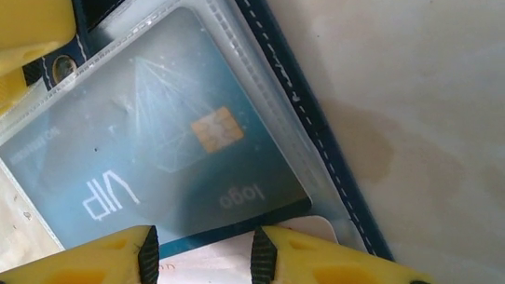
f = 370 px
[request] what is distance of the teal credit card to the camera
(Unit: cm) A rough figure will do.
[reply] 9cm
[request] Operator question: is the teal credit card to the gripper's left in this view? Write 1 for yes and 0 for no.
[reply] 1
